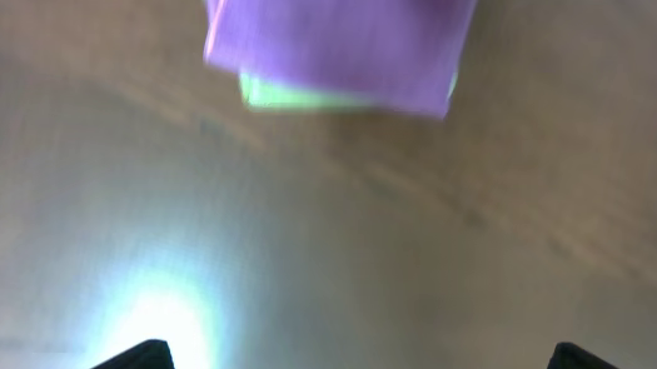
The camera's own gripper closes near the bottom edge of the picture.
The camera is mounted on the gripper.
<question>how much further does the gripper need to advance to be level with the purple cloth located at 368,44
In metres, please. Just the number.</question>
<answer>0.209</answer>
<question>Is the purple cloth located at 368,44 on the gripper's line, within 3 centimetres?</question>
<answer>no</answer>
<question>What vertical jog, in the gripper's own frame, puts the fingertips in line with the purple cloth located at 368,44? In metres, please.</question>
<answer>0.058 up</answer>
